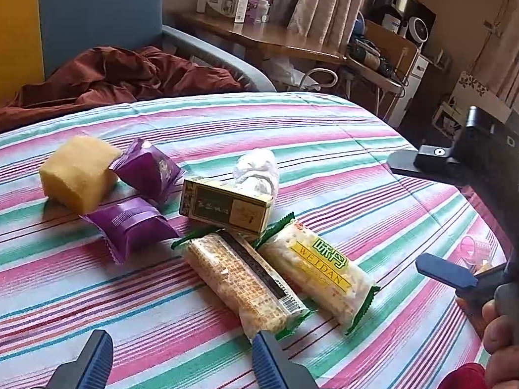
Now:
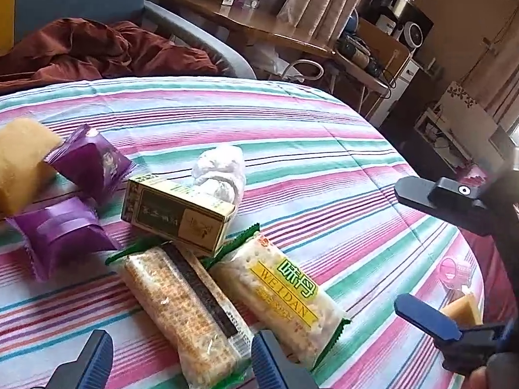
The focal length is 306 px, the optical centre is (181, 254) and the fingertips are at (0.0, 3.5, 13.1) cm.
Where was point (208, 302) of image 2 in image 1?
[259, 272]
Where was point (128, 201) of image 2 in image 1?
[184, 197]
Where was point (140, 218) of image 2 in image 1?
[196, 211]
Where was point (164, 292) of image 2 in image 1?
[223, 264]
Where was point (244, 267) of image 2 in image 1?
[285, 246]
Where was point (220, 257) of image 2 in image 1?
[265, 239]
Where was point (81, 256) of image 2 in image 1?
[150, 243]
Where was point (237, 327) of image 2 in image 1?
[285, 291]
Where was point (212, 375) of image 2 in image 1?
[269, 328]
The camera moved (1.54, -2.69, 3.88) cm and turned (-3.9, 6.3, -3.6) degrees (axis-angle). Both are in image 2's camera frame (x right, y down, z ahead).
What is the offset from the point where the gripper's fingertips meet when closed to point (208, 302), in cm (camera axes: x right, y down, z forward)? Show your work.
In image 1: (259, 272)
Lens distortion: small
With the camera's turn undone = (259, 272) rotated by (3.9, -6.3, 3.6) degrees = (223, 255)
Shift in y = 255 - 302 = -47 px
Pixels from centre = 255 - 254 = 1 px
Depth = (focal length * move down - pixels from centre * move ahead) / shift = (306 * (-2.69) - 1 * 3.88) / (-47) = (-823.14 - 3.88) / (-47) = -827.02 / (-47) = 17.6 cm
Right of the camera = (x - centre x) * depth / focal length = (208 - 181) * 17.6 / 306 = 1.6 cm
Down from the camera = (y - centre y) * depth / focal length = (302 - 254) * 17.6 / 306 = 2.8 cm
From the fingertips = (right, down, depth) - fingertips = (1.6, 2.8, 17.6) - (0.0, 3.5, 13.1) = (1.6, -0.7, 4.5) cm
Would closing now pinch that exact spot? no
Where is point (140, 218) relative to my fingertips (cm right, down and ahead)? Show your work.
In image 1: (196, 211)
Lens distortion: small
With the camera's turn undone = (196, 211) rotated by (3.9, -6.3, 3.6) degrees = (166, 189)
Shift in y = 189 - 218 = -29 px
Pixels from centre = 189 - 254 = -65 px
Depth = (focal length * move down - pixels from centre * move ahead) / shift = (306 * (-2.69) - (-65) * 3.88) / (-29) = (-823.14 - (-252.2)) / (-29) = -570.94 / (-29) = 19.7 cm
Right of the camera = (x - centre x) * depth / focal length = (140 - 181) * 19.7 / 306 = -2.6 cm
Down from the camera = (y - centre y) * depth / focal length = (218 - 254) * 19.7 / 306 = -2.3 cm
From the fingertips = (right, down, depth) - fingertips = (-2.6, -2.3, 19.7) - (0.0, 3.5, 13.1) = (-2.6, -5.8, 6.6) cm
Would closing now pinch that exact spot? no
